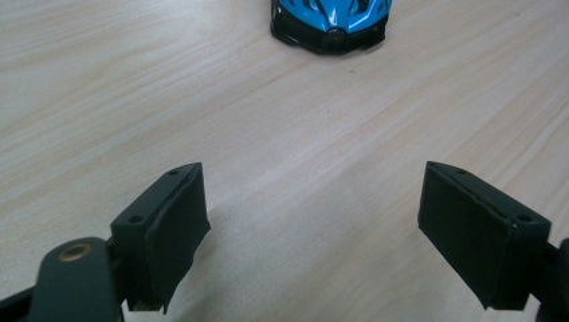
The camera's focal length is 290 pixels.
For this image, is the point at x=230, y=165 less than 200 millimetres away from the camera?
yes
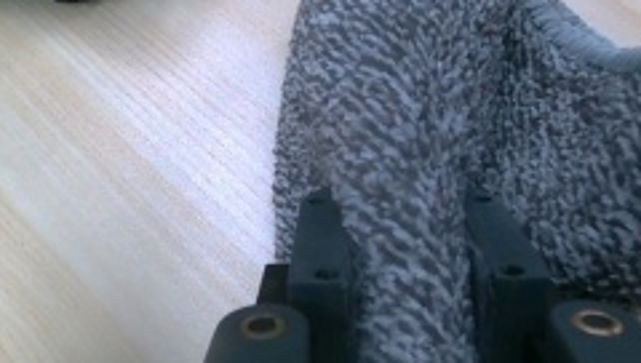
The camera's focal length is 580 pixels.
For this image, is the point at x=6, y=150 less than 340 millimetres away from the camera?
yes
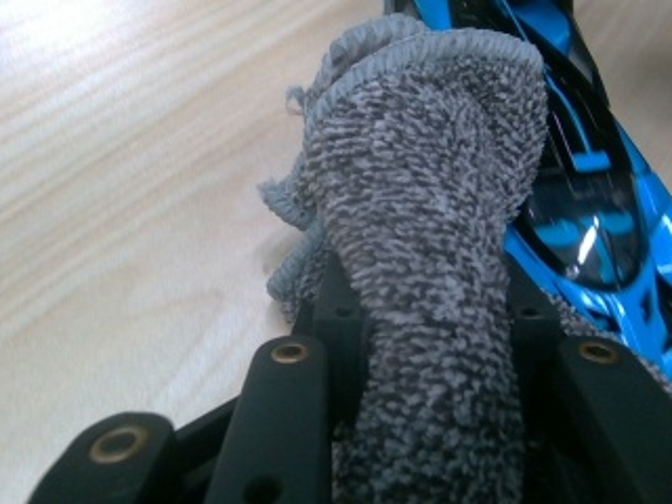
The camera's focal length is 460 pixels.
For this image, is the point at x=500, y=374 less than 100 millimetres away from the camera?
yes
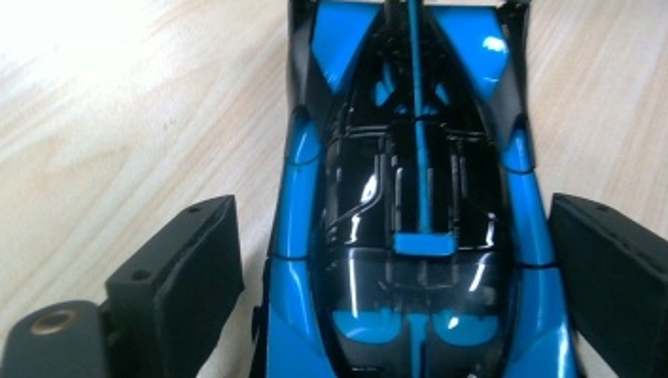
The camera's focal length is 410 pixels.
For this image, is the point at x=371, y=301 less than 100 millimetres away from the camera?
yes
